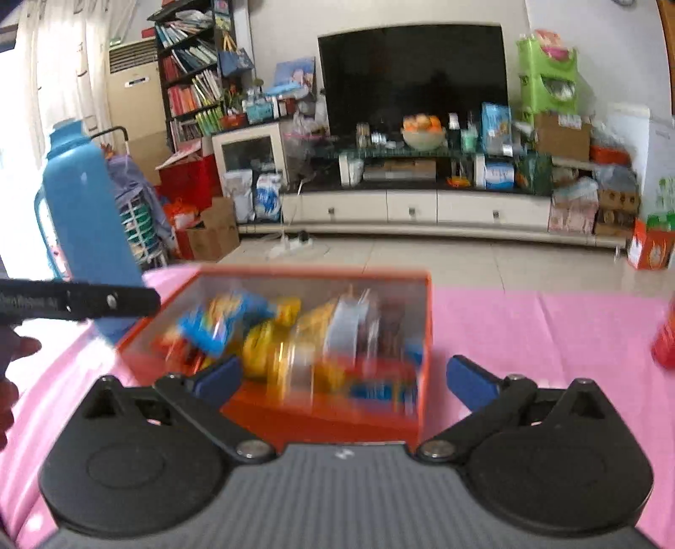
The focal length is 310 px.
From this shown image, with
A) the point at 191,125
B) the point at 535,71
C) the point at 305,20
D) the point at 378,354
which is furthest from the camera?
the point at 191,125

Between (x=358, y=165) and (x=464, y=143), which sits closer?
(x=464, y=143)

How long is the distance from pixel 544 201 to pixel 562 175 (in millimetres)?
184

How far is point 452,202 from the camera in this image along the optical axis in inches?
53.27

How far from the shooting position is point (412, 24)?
3.895 feet

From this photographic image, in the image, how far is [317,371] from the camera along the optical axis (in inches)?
8.81

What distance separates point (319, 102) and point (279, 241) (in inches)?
35.65

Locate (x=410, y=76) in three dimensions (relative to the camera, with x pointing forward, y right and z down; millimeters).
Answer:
(1340, 318, -1042)

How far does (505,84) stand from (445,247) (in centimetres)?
91.4

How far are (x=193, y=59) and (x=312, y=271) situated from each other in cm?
218.8

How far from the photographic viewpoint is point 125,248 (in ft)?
1.293

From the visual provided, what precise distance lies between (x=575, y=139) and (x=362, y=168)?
1.102 meters

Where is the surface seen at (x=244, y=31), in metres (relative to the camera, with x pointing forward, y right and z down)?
(1.614, -0.728, -1.764)

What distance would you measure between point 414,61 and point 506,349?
60.84 inches

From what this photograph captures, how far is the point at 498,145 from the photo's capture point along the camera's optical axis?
1.231 m

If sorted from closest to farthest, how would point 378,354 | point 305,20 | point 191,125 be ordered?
point 378,354 → point 305,20 → point 191,125

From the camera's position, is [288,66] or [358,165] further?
[288,66]

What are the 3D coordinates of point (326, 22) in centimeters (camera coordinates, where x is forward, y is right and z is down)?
(154.5, -13.8, -169.4)

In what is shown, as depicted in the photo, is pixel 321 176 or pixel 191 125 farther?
pixel 191 125

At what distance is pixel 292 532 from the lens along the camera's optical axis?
35 mm

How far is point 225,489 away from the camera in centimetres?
4.2

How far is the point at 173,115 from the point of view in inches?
72.44

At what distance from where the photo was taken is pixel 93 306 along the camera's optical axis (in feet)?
0.410
